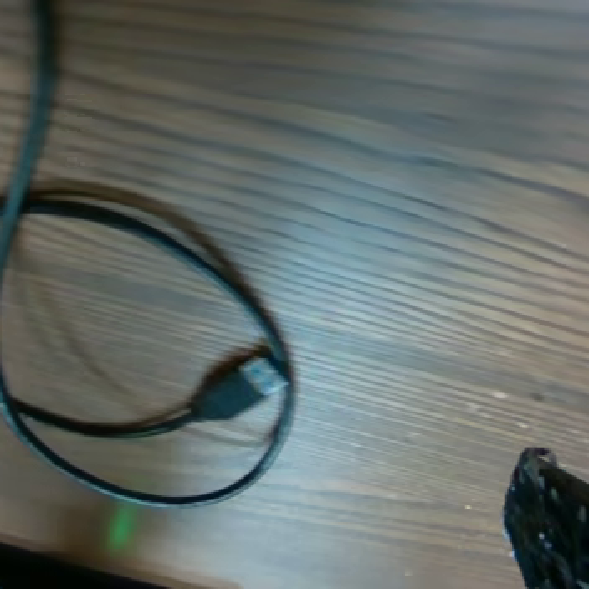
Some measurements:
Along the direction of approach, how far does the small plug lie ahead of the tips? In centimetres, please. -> 9.9 centimeters.
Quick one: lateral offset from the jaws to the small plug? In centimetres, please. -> 0.2 centimeters to the left.
